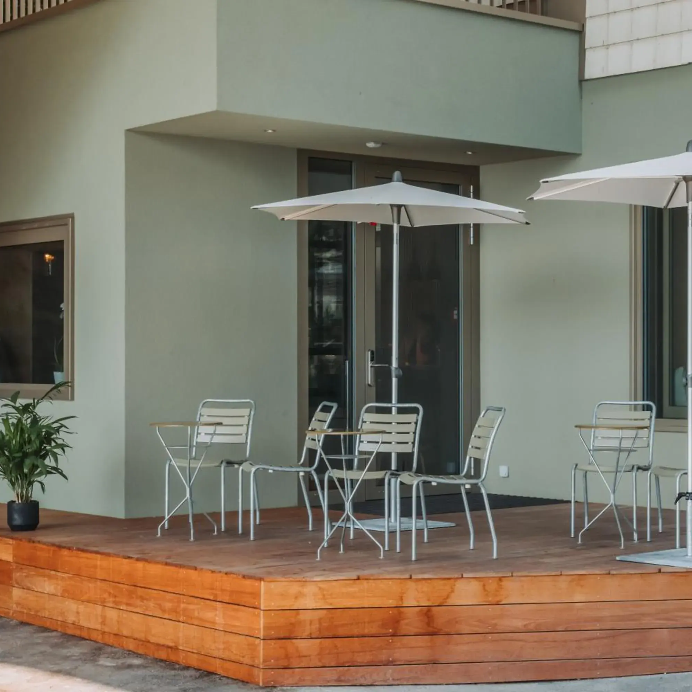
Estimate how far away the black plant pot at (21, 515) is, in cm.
1178.4
